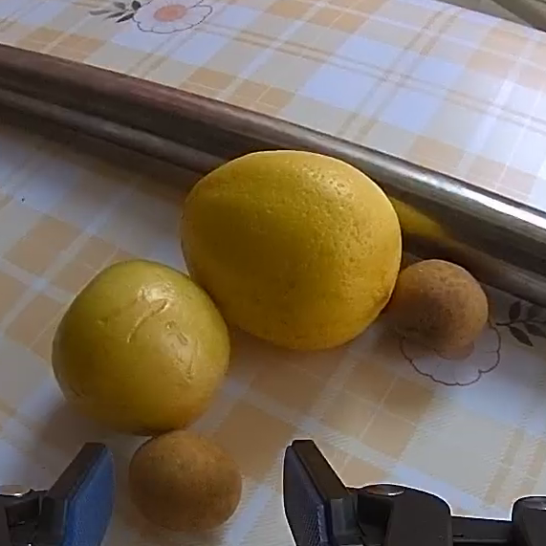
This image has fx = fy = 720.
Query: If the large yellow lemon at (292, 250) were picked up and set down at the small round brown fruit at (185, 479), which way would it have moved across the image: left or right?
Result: Left
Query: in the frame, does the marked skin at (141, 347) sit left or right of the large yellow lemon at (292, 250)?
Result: Left
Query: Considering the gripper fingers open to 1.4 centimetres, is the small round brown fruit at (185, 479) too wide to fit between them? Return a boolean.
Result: True
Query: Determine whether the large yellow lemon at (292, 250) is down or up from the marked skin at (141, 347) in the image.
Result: Up
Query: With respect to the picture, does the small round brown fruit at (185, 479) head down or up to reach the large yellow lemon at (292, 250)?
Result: Up
